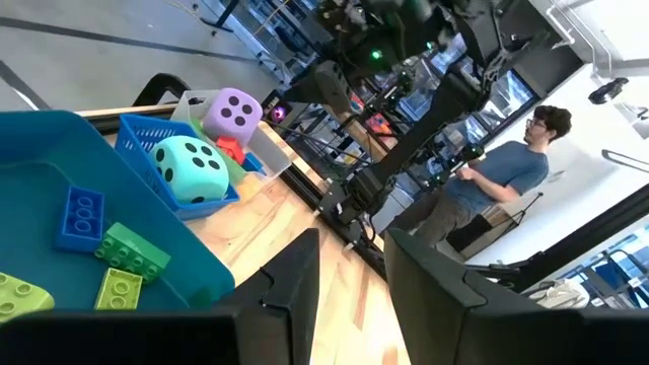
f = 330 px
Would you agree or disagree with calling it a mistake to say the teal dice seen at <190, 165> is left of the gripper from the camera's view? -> disagree
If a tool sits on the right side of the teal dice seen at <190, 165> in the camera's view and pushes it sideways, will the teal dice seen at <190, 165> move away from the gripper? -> yes
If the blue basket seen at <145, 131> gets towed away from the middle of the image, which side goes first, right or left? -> left
